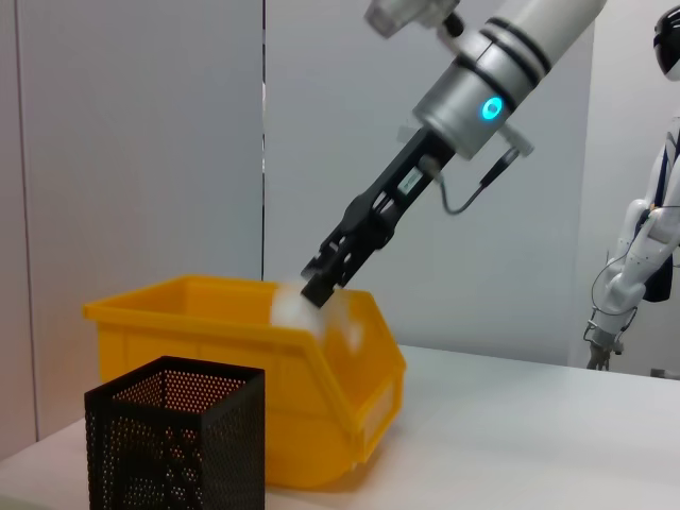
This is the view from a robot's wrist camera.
How far is the surface at (635, 278) to the surface at (247, 402)?
Options: 172.3 cm | 88.1 cm
172.3 cm

Find the distance between the white paper ball near (292, 306) and the camera.
Options: 114.4 cm | 75.2 cm | 49.4 cm | 32.4 cm
49.4 cm

Which is farther away in this picture, the surface at (635, 278) or the surface at (421, 255)?
Options: the surface at (421, 255) | the surface at (635, 278)
the surface at (635, 278)

Compare the surface at (294, 190) with the surface at (540, 412): which one is closer to the camera?
Options: the surface at (540, 412) | the surface at (294, 190)
the surface at (540, 412)

I'd like the distance from the camera to the surface at (371, 431).
Options: 85.1 cm | 46.9 cm
46.9 cm

how far the white paper ball near (292, 306) from the surface at (421, 255)
Options: 71.5 cm | 140.3 cm | 275.5 cm | 36.4 cm
36.4 cm

Give the depth of the surface at (247, 402) relative to the camera.
Options: 23.0 cm | 14.7 cm | 36.1 cm | 9.3 cm
36.1 cm

